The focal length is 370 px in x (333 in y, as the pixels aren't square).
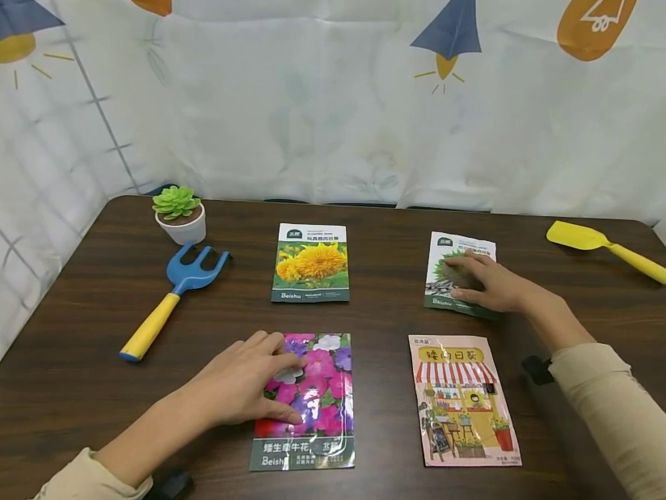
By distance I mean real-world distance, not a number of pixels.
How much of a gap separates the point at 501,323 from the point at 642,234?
0.407 meters

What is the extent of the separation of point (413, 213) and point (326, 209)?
161 mm

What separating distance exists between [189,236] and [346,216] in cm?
26.0

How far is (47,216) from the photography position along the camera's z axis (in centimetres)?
55.2

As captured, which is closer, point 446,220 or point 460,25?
point 460,25

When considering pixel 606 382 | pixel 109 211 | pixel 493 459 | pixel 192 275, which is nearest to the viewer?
pixel 606 382

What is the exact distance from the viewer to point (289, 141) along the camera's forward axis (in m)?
0.618

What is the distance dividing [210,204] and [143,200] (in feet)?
0.362

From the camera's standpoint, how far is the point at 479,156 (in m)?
0.629

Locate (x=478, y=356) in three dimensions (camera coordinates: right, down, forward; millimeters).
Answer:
(197, 159, 493)

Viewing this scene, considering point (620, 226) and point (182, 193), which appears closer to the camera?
point (182, 193)

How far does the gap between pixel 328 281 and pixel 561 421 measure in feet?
1.182

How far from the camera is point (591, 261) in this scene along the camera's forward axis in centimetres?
63.8

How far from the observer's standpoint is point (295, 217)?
66.8 centimetres

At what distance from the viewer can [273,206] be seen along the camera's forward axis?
70.0 cm

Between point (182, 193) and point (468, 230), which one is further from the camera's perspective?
point (468, 230)

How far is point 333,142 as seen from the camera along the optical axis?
61.9 centimetres

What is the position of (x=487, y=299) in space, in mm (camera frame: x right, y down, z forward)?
(213, 75, 502)

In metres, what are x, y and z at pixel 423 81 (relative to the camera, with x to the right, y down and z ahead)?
(0.133, -0.273, 0.543)

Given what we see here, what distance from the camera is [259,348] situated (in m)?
0.419

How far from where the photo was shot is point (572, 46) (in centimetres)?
44.9

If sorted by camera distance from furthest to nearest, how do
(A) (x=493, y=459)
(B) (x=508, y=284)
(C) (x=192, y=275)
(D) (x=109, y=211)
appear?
1. (D) (x=109, y=211)
2. (C) (x=192, y=275)
3. (B) (x=508, y=284)
4. (A) (x=493, y=459)

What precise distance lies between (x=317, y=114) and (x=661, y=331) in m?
0.638
